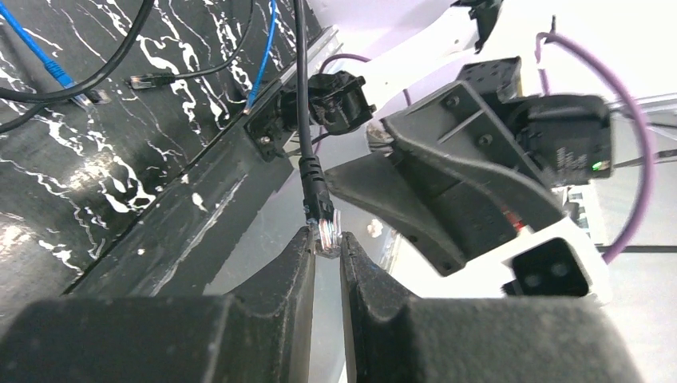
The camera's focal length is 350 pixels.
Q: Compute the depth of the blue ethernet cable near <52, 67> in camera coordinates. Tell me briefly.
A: Roughly 29.8cm.
